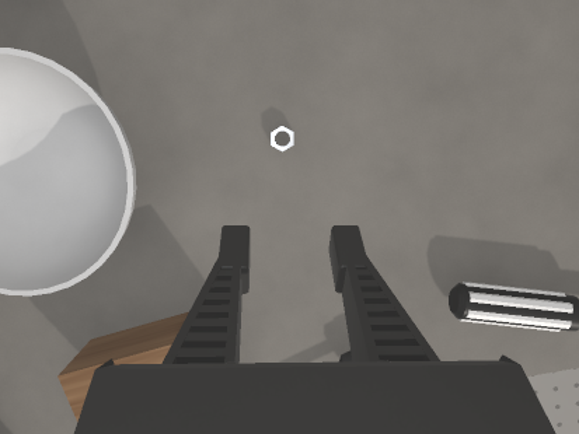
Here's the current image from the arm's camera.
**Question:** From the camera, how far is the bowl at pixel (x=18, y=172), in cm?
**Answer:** 25.3cm

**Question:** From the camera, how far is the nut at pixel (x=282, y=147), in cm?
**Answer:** 24.8cm

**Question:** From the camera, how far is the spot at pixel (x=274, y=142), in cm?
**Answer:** 24.8cm

